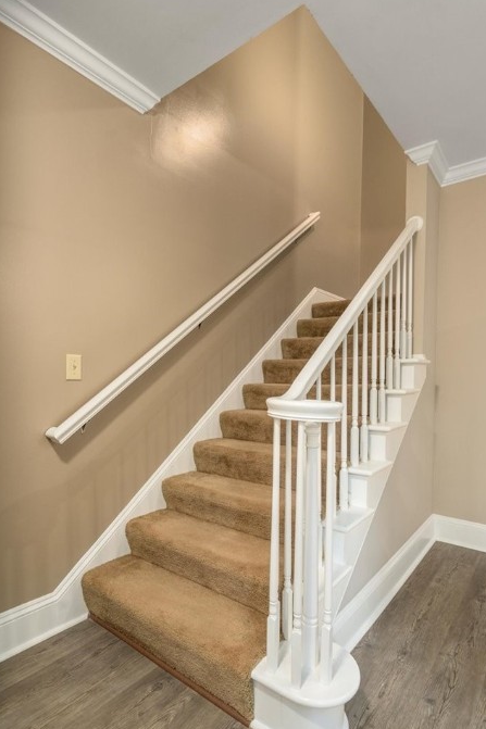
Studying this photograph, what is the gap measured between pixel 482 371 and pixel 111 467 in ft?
7.47

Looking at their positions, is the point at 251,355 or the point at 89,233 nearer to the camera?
the point at 89,233

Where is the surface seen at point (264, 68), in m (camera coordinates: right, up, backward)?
(0.16, 2.21, -3.29)

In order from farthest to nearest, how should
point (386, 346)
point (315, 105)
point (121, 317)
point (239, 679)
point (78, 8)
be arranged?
point (315, 105) → point (386, 346) → point (121, 317) → point (78, 8) → point (239, 679)

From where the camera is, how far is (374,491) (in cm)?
188

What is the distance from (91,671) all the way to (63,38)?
2474mm

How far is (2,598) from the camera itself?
1589 millimetres

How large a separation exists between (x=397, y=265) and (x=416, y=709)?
1.99 m

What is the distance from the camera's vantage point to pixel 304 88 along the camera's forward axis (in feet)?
12.4

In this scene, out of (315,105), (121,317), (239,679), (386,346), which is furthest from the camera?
(315,105)

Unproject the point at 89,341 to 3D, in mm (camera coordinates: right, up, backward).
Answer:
(-703, 102, -1928)

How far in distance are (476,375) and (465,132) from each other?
1.38 meters

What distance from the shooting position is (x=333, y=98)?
4173 mm

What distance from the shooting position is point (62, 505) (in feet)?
5.93

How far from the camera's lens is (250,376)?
9.88 feet

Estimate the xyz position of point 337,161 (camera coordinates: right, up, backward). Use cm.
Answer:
(90, 194, -419)

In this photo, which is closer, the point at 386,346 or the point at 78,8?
the point at 78,8

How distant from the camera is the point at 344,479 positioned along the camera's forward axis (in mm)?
1782

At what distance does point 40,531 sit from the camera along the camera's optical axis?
1725 millimetres

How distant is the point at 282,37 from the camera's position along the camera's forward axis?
3.50m

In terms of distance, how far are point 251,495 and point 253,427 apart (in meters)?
0.57

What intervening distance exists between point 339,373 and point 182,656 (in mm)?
1868
